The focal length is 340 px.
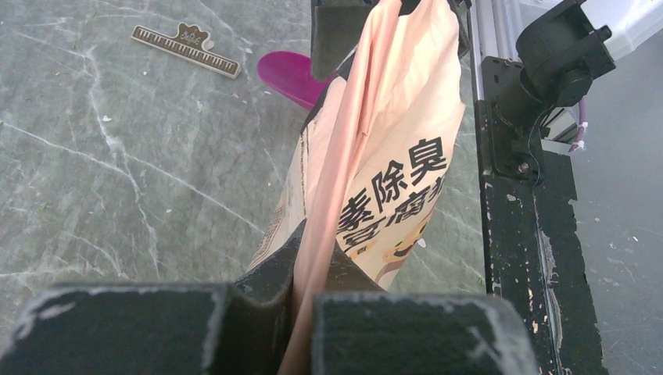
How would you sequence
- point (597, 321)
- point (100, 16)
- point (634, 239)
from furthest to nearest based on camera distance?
point (100, 16) → point (634, 239) → point (597, 321)

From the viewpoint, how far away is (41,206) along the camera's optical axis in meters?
0.337

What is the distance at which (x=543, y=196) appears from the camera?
1.365 ft

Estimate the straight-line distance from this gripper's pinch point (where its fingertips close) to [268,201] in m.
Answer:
0.230

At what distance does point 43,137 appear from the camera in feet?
1.206

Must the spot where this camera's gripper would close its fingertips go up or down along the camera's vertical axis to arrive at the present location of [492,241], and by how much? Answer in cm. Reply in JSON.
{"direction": "down", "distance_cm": 4.2}

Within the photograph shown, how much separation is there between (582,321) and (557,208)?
130 millimetres

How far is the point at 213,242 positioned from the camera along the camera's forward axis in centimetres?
34.5

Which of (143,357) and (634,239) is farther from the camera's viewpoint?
(634,239)

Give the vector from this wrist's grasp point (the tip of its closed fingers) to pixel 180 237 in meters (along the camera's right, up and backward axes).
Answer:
(-0.146, -0.031, -0.194)

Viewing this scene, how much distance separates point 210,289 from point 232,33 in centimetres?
50.2

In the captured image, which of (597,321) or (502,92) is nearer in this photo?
(597,321)

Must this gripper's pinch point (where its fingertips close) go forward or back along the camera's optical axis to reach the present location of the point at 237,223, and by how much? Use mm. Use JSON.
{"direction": "forward", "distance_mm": 207}

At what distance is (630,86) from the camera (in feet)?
1.727

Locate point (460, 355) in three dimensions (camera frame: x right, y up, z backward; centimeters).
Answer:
(1.2, -1.5, -3.0)

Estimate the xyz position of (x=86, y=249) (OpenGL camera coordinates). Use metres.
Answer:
(-0.238, -0.059, -0.326)

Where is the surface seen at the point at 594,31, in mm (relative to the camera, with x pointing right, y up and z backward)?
(254, 152, -321)

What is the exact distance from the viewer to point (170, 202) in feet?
1.169

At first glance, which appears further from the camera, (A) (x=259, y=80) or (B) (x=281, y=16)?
(B) (x=281, y=16)

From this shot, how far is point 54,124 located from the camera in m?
0.375

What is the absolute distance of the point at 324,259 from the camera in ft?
0.291

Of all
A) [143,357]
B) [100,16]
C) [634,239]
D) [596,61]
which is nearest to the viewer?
[143,357]

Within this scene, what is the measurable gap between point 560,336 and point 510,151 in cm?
21.9

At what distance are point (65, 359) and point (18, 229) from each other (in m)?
0.408

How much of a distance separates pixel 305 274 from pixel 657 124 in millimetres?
652

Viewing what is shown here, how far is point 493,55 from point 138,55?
506 millimetres

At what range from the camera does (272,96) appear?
0.430 metres
